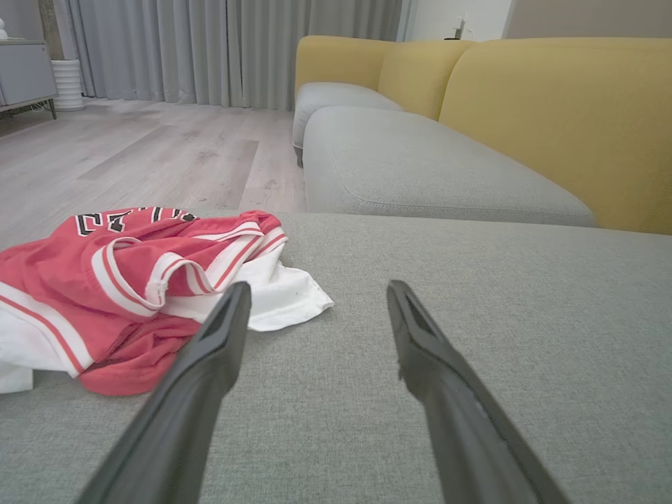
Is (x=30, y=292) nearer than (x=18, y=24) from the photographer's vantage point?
Yes

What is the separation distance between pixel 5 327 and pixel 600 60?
1.14 meters

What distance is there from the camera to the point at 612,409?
0.22 metres

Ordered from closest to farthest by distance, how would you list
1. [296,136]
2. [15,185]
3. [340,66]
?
[15,185] → [296,136] → [340,66]

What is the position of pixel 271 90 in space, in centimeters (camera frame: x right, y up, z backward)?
(-65.4, 162.3, -345.9)

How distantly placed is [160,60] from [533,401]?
3953 mm

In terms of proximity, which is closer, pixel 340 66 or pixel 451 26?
pixel 451 26

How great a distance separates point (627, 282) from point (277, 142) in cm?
222.1

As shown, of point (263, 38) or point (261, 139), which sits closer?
point (261, 139)

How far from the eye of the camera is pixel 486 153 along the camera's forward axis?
0.96 metres

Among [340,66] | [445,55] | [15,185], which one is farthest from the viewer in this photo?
[340,66]

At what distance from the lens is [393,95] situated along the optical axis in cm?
229.3

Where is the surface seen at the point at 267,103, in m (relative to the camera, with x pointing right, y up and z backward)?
(-0.698, 1.517, -3.503)

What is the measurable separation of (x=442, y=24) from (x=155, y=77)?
2605mm

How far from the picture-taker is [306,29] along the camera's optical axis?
128.20 inches

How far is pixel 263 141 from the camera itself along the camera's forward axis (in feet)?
7.60

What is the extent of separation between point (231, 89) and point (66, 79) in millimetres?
1397

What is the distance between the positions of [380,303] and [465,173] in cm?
55.6

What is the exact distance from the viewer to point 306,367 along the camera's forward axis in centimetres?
22.6

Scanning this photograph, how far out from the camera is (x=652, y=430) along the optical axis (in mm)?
214

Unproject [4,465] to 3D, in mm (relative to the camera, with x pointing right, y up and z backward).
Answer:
(-173, -112, -156)

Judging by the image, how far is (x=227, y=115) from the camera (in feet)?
9.83

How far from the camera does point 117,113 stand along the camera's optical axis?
2.68 metres
